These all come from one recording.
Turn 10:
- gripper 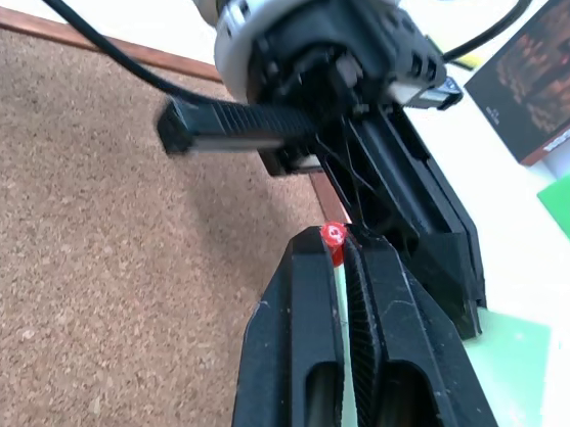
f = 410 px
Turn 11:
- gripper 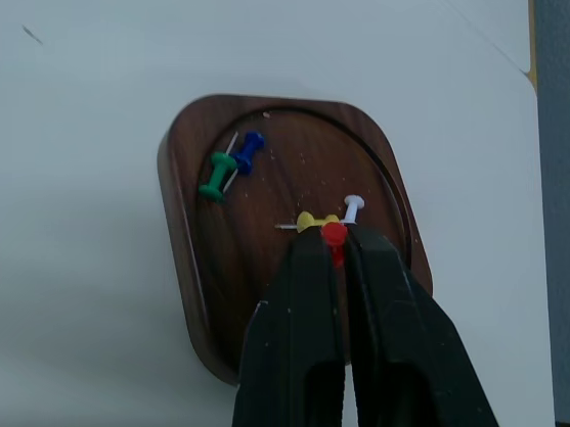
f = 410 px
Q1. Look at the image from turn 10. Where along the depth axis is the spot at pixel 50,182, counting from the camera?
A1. 0.184 m.

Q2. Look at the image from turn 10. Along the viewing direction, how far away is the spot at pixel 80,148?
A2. 0.203 m.

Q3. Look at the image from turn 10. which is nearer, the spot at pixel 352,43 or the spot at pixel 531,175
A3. The spot at pixel 352,43.

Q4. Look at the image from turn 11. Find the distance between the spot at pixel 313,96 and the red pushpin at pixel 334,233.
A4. 0.109 m.

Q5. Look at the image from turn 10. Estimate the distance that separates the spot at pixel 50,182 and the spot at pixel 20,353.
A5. 0.078 m.

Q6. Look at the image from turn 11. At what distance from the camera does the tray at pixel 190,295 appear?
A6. 0.115 m.

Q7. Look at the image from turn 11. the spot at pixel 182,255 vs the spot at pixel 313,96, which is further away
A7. The spot at pixel 313,96.

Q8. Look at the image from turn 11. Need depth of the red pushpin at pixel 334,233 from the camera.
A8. 0.093 m.

